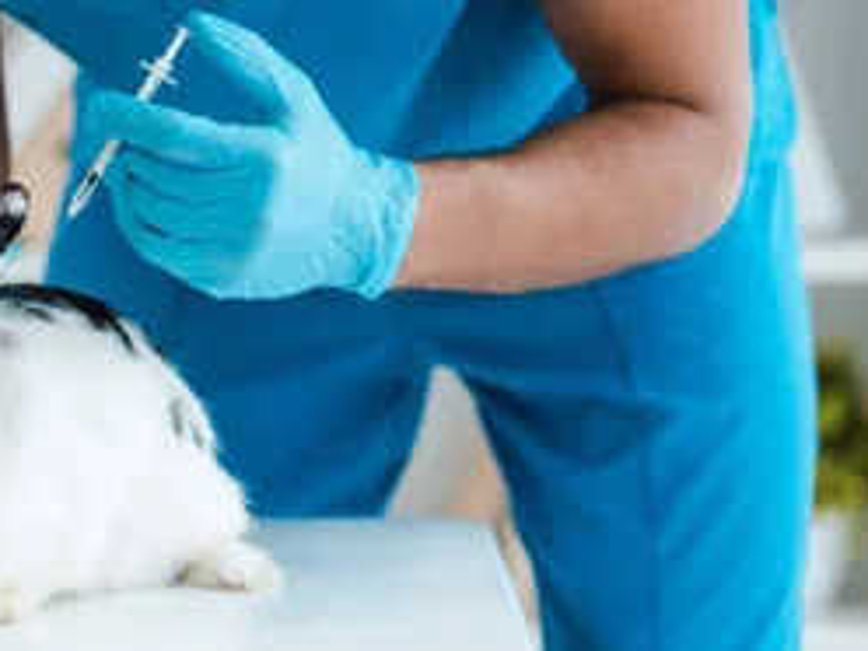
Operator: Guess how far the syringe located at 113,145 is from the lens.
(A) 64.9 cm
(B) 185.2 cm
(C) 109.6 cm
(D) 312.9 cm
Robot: B
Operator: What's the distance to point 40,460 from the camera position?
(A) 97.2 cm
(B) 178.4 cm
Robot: B
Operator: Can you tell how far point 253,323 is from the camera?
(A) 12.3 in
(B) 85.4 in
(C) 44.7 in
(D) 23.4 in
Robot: B
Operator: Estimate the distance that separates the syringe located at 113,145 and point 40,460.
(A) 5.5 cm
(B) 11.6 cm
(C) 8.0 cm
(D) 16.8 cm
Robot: D
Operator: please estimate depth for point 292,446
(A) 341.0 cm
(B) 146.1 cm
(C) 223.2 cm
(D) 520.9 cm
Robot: C
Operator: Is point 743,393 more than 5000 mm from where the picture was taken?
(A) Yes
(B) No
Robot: B
